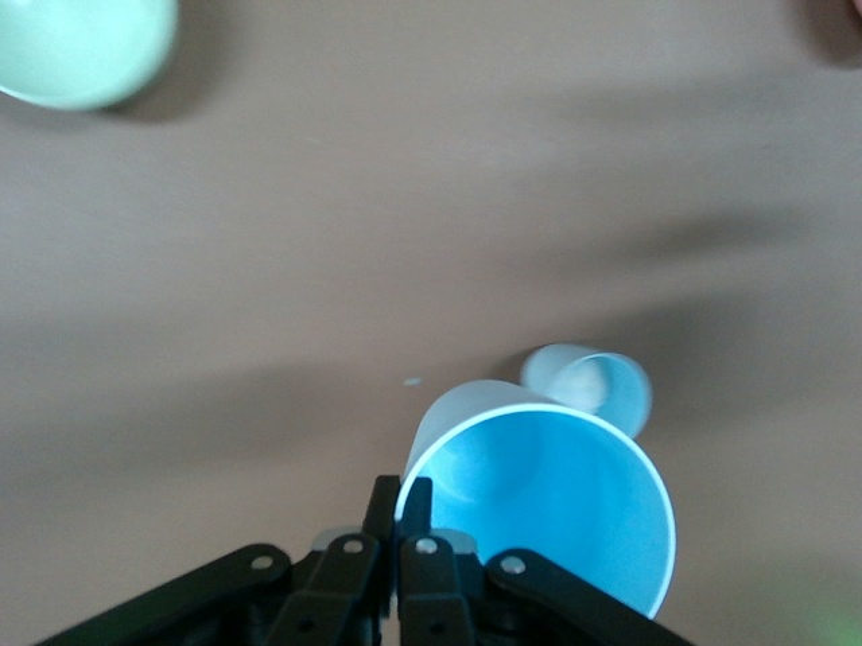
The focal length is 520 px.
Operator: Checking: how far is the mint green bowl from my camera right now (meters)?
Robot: Its depth is about 0.337m.
